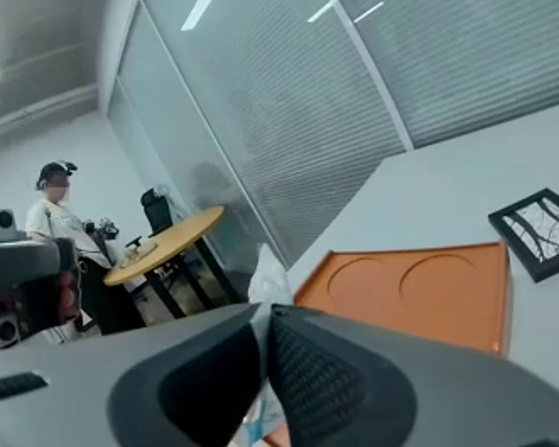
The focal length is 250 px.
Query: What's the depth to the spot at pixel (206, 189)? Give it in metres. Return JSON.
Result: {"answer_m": 2.07}
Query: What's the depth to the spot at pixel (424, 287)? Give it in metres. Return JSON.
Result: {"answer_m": 0.26}
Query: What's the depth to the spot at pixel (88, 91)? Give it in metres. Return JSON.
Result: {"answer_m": 2.52}
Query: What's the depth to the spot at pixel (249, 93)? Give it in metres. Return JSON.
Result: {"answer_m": 1.19}
